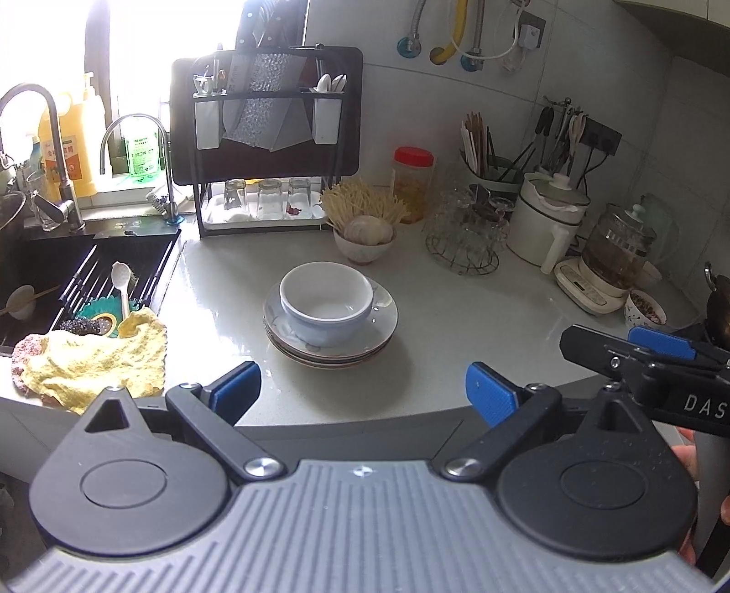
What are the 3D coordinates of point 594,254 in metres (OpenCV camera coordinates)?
(0.525, -0.073, 0.655)

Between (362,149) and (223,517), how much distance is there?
822mm

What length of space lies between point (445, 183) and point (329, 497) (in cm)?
80.7

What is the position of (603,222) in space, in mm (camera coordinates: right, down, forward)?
(539, -145, 625)

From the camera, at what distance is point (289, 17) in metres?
0.429

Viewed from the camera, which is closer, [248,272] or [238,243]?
[248,272]

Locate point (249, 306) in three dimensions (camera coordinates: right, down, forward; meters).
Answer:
(-0.185, 0.032, 0.528)

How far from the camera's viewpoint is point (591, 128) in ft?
2.656

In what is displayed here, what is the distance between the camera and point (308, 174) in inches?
26.80

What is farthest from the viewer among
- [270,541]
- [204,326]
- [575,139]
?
[575,139]

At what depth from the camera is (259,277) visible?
586mm

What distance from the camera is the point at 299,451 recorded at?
40.3 cm

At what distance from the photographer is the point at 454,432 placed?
0.458 m

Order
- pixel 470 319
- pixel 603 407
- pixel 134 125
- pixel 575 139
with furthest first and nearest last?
pixel 575 139
pixel 134 125
pixel 470 319
pixel 603 407

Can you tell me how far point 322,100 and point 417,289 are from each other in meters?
0.392

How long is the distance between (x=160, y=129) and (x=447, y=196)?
23.79 inches

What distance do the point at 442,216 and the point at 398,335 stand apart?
10.61 inches

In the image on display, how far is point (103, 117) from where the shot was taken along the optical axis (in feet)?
2.058

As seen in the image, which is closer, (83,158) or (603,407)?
(603,407)

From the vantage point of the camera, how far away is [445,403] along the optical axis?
435 mm

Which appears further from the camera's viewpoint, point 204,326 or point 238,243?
point 238,243

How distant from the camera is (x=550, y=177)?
2.557ft

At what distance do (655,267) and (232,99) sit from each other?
1.231 meters
